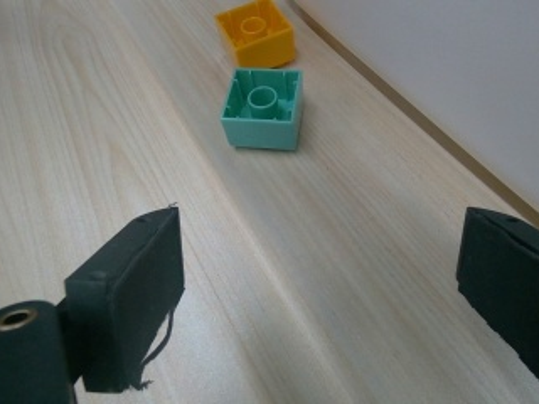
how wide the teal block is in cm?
about 3.3 centimeters
